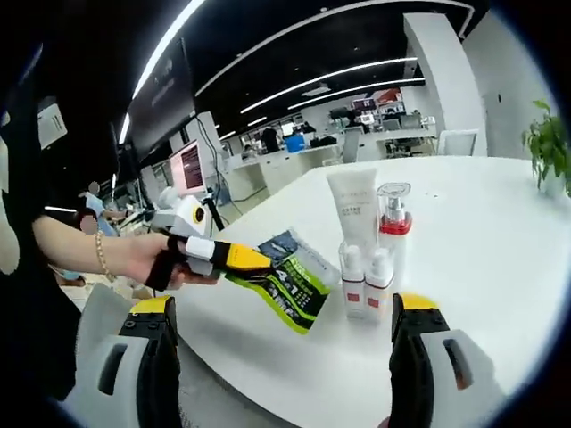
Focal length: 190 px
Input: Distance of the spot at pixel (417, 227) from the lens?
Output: That's 0.35 m.
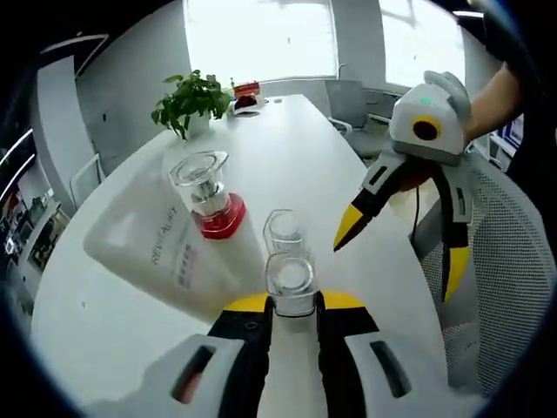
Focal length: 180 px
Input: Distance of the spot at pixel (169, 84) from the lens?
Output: That's 1.63 m.
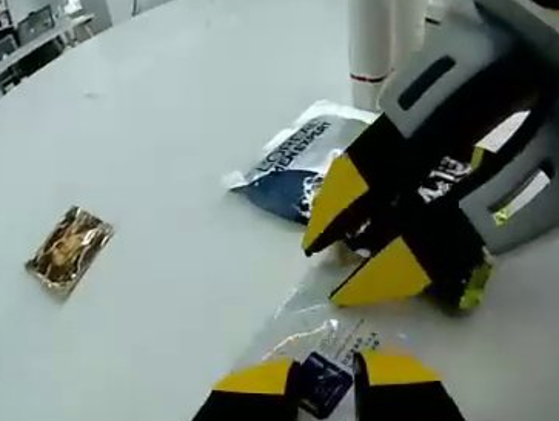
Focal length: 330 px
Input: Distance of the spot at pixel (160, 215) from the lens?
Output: That's 0.20 m.
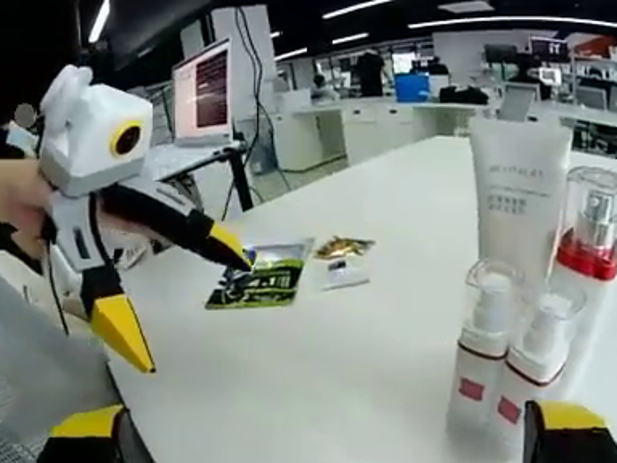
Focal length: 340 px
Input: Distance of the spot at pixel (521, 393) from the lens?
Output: That's 0.13 m.
